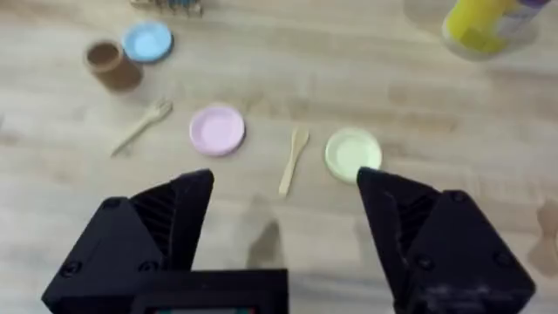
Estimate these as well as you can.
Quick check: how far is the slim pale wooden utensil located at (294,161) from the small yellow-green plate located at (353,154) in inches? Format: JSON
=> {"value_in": 3.3}
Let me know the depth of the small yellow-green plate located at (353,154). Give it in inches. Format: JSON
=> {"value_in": 17.8}
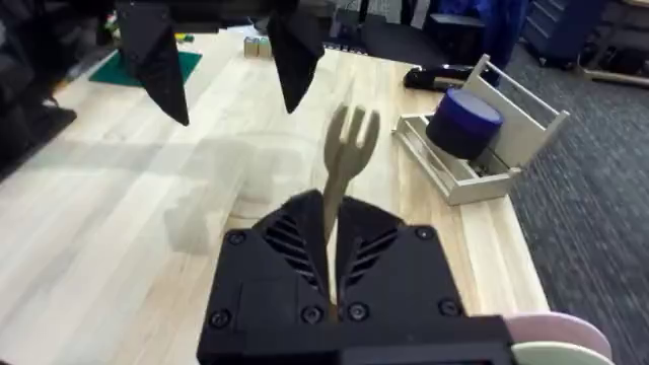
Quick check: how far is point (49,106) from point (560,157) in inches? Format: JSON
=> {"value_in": 95.3}
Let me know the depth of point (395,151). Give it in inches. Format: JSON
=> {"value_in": 24.8}
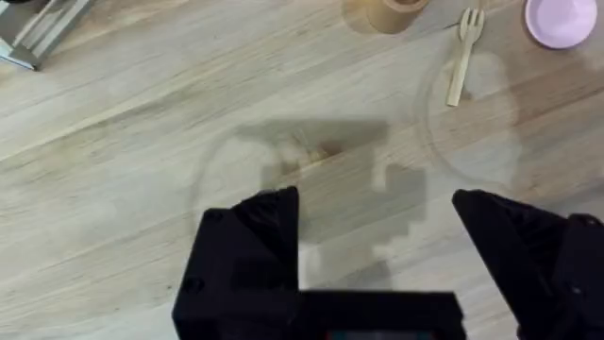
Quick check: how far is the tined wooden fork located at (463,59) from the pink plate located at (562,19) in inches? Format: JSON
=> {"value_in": 4.6}
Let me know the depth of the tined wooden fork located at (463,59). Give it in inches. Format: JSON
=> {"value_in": 15.5}
